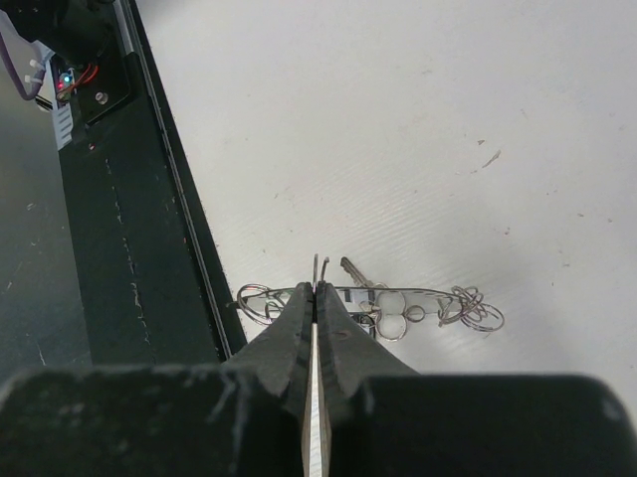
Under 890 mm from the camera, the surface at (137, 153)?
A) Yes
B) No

A

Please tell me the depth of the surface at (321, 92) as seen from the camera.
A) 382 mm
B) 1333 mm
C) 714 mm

A

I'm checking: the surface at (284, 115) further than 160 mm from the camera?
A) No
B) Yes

B

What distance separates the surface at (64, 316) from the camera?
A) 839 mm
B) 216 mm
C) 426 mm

C

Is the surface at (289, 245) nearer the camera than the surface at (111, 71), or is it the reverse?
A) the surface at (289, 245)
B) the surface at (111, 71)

A

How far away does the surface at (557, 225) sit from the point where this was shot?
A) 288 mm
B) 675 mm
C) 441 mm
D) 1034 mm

A

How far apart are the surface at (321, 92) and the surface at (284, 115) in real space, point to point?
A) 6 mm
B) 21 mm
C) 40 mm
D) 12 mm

C

